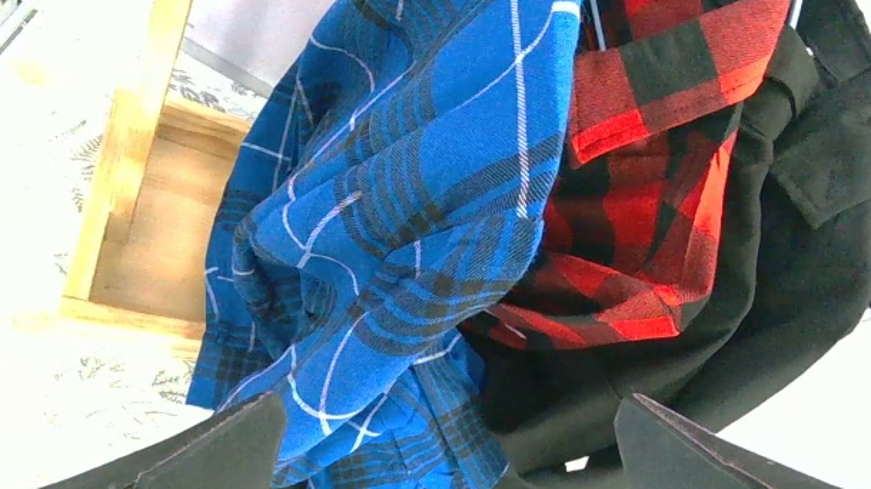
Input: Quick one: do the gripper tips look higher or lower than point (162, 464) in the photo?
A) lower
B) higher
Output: B)
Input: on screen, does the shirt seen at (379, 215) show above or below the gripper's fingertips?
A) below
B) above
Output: B)
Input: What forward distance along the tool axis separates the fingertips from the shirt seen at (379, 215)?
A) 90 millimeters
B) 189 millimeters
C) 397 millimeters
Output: A)
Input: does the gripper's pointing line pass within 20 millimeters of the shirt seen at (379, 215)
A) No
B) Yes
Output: A)
